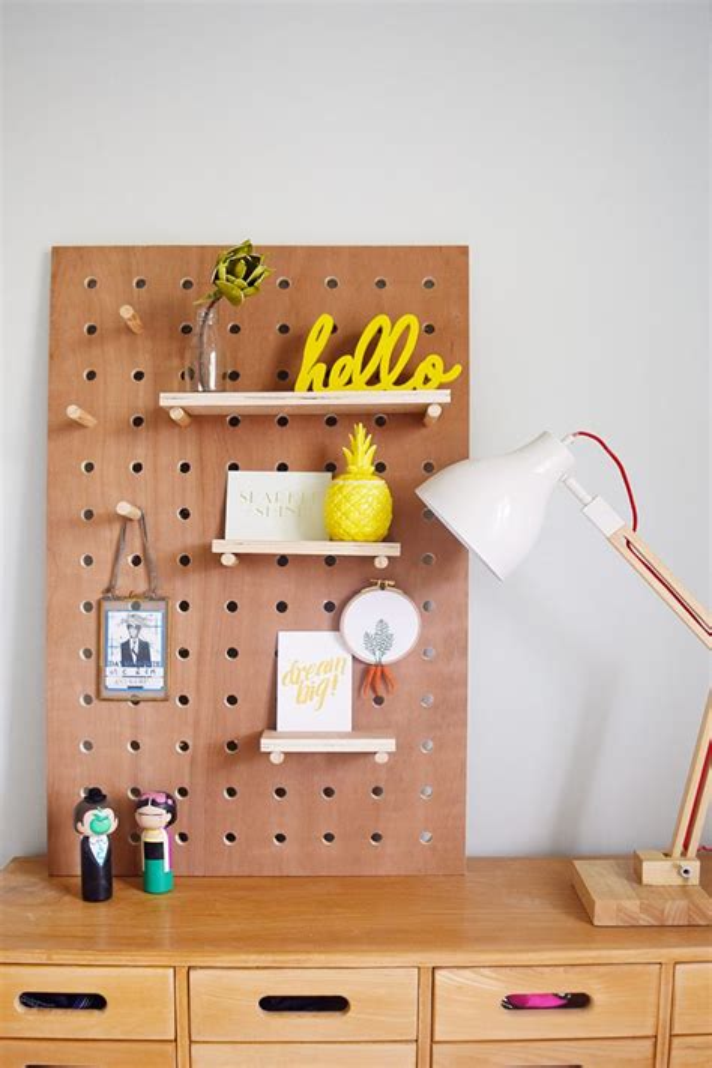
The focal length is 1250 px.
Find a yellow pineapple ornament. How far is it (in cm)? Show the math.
Location: (358, 494)
Endpoints: (356, 540), (361, 424)
Size in pixels = sqrt((361 - 356)^2 + (540 - 424)^2) = 116 px
True size: about 14.2 cm
Depth = focal length * true size / size in pixels = 1250 * 14.2 / 116 = 153.0 cm
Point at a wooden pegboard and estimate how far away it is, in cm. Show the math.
Location: (254, 585)
Endpoints: (214, 251), (281, 873)
Size in pixels = sqrt((281 - 214)^2 + (873 - 251)^2) = 626 px
True size: about 81.3 cm
Depth = focal length * true size / size in pixels = 1250 * 81.3 / 626 = 162.3 cm
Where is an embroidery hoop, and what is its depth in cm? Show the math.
Location: (394, 630)
Endpoints: (376, 694), (382, 580)
Size in pixels = sqrt((382 - 376)^2 + (694 - 580)^2) = 114 px
True size: about 14.6 cm
Depth = focal length * true size / size in pixels = 1250 * 14.6 / 114 = 160.1 cm
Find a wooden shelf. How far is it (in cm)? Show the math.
Location: (310, 404)
Endpoints: (159, 404), (448, 401)
Size in pixels = sqrt((448 - 159)^2 + (404 - 401)^2) = 289 px
True size: about 35.1 cm
Depth = focal length * true size / size in pixels = 1250 * 35.1 / 289 = 151.8 cm
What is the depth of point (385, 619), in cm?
159.1
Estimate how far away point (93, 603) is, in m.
1.626
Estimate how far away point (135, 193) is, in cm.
165.8
